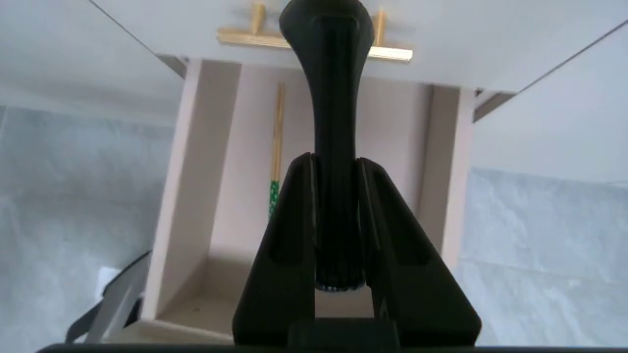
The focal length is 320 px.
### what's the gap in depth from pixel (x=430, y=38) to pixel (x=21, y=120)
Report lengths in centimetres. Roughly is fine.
76

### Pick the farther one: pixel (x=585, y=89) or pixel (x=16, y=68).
pixel (x=16, y=68)

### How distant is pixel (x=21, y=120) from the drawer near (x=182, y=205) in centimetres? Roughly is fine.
102

